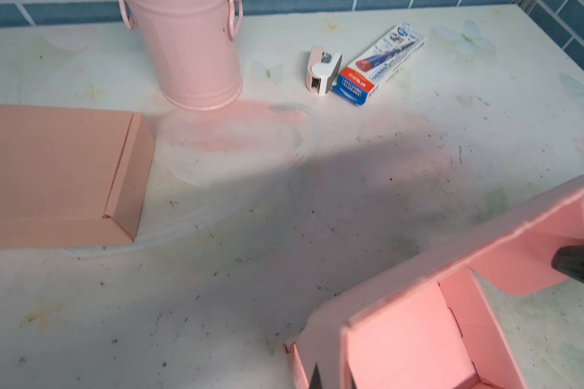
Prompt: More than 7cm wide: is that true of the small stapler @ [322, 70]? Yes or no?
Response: no

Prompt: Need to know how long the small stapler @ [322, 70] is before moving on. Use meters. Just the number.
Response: 0.056

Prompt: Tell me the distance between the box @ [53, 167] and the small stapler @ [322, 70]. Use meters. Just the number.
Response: 0.279

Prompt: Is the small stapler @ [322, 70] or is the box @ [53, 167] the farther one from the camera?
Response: small stapler

